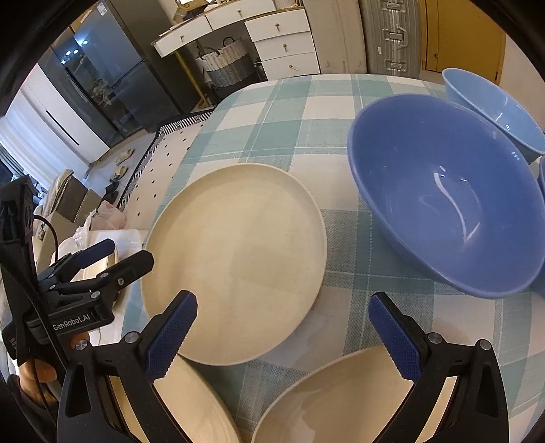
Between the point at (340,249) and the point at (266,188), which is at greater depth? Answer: the point at (266,188)
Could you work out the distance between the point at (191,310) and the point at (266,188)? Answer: 167 mm
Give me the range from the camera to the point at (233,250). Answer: 210 mm
